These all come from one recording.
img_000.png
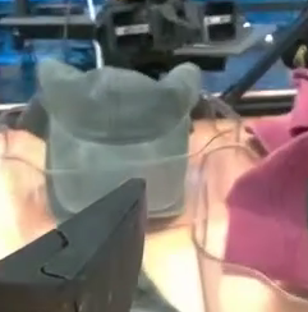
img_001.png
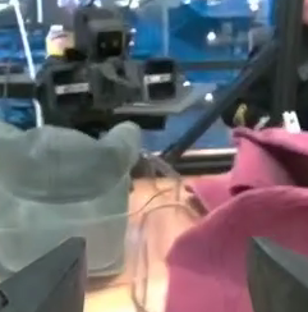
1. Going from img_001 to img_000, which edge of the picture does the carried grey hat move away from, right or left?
left
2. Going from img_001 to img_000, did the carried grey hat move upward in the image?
yes
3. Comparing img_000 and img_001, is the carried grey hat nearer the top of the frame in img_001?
no
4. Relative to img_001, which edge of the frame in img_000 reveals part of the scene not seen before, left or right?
left
